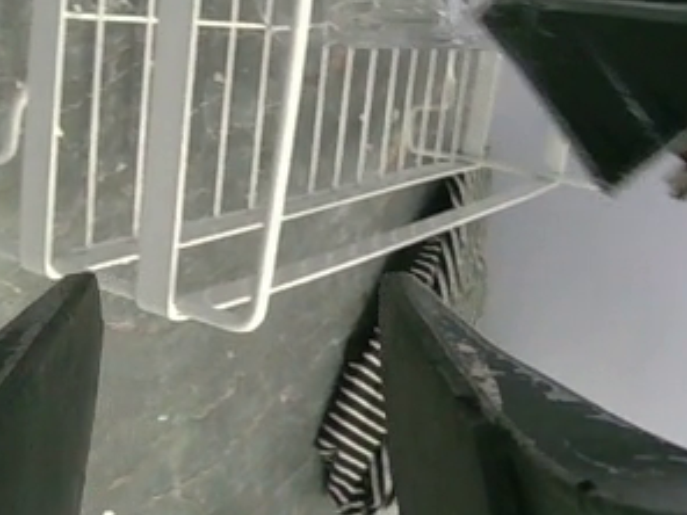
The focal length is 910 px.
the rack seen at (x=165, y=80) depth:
256 mm.
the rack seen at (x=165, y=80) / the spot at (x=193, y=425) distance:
287 mm.
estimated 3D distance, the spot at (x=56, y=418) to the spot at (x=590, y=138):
239 mm.
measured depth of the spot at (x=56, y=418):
112 mm.
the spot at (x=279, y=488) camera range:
611 mm.
